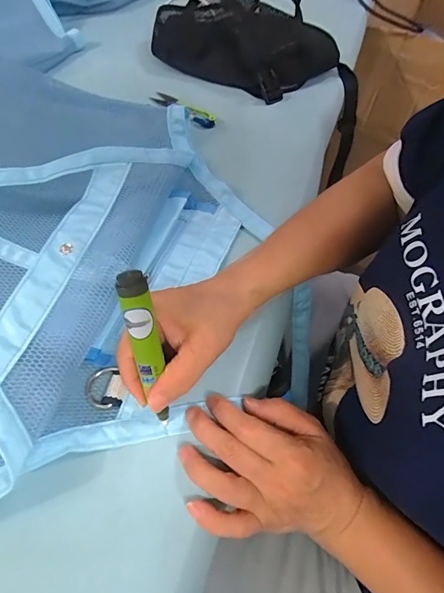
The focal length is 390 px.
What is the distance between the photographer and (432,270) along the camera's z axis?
0.25 meters

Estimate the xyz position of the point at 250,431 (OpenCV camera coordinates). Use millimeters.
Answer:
(19, 90, 262)

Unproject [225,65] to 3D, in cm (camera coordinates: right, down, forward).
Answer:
(0.5, -32.7, 55.0)

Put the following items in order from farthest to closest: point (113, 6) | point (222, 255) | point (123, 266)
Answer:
point (113, 6) > point (222, 255) > point (123, 266)

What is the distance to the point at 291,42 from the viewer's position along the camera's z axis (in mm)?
530

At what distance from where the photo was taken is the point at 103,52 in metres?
0.63

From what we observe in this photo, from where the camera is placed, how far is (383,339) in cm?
27.0

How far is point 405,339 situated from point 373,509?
12.3cm

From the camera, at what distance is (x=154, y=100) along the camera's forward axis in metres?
0.55

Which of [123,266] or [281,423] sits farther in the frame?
[123,266]

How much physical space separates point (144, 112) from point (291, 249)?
0.30 m

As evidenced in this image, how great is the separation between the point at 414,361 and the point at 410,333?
20 mm

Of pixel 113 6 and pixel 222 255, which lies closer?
pixel 222 255

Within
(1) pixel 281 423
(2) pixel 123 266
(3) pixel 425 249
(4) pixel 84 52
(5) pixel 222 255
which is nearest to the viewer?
(3) pixel 425 249

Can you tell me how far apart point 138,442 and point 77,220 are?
0.19 metres

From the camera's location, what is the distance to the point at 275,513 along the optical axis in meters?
0.26

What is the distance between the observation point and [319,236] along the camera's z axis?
0.32 meters

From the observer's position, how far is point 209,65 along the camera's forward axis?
21.99 inches

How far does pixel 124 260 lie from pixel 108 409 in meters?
0.13

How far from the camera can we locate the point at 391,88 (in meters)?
0.81

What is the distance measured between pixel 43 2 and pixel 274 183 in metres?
0.55

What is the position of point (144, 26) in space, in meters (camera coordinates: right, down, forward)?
(-0.144, -0.501, 0.719)

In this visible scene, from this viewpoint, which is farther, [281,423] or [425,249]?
[281,423]
